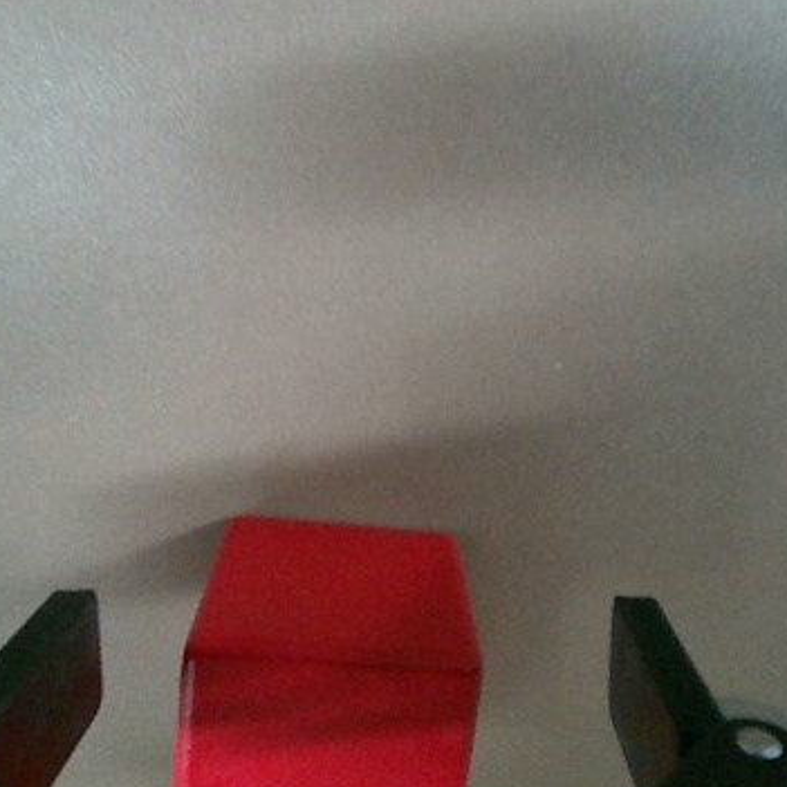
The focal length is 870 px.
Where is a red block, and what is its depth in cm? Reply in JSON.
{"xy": [330, 653], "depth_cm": 14.6}
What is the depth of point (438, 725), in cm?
14.6
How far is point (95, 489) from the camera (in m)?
0.187
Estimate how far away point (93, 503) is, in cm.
18.8
